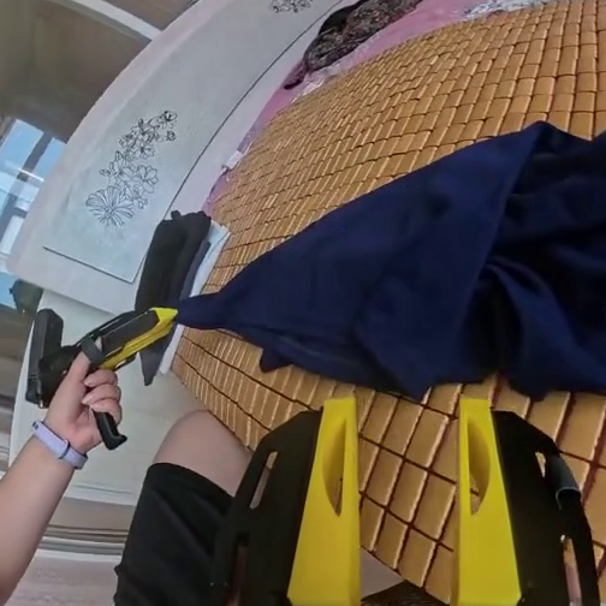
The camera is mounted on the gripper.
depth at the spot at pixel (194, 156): 100.6 cm
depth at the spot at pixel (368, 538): 17.9 cm
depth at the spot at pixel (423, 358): 18.9 cm
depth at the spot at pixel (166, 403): 112.2 cm
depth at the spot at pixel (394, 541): 16.2 cm
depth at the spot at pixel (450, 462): 15.8 cm
